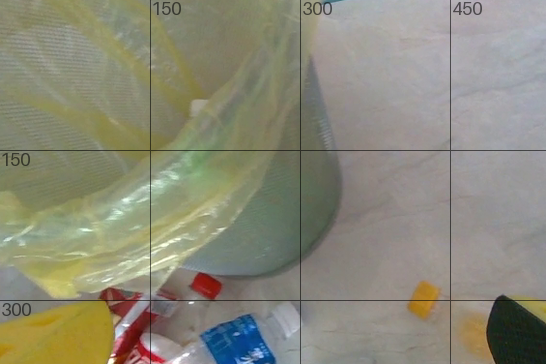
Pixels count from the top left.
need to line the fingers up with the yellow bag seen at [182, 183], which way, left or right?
Left.
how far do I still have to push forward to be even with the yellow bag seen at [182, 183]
7.9 centimetres.
